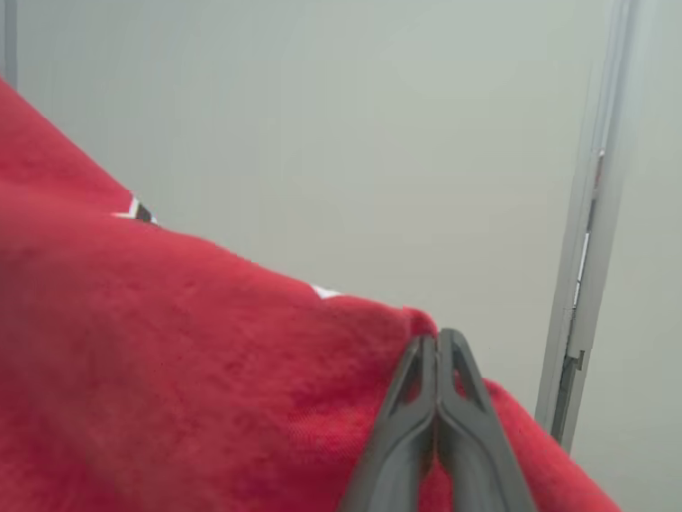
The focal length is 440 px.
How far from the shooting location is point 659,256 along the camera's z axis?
590mm

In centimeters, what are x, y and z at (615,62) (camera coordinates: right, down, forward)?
(38.7, -27.9, 59.8)

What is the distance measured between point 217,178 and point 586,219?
600 mm

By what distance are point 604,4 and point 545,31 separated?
8.7 cm

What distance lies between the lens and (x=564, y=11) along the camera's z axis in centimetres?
62.2

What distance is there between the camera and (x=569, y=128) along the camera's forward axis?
627mm

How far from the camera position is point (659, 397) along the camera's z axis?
594 mm

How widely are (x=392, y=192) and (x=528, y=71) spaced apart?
0.881 feet

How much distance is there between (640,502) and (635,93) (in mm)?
641

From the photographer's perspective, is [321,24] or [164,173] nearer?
[321,24]

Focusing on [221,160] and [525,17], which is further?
[221,160]

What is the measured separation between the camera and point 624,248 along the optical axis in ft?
1.99

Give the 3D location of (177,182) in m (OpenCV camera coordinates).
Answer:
(-0.270, -0.121, 0.836)

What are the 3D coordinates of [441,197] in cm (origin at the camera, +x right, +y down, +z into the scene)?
(15.6, -9.2, 69.5)

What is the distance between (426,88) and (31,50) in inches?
27.39

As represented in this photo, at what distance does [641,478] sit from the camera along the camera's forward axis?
606 mm

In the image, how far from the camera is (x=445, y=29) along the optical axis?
0.68 m

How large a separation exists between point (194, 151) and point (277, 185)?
0.511 ft

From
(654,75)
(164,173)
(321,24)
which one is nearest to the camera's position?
(654,75)

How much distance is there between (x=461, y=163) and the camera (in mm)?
682

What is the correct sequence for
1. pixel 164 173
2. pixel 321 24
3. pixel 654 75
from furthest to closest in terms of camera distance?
pixel 164 173
pixel 321 24
pixel 654 75

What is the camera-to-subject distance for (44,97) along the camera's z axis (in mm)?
905
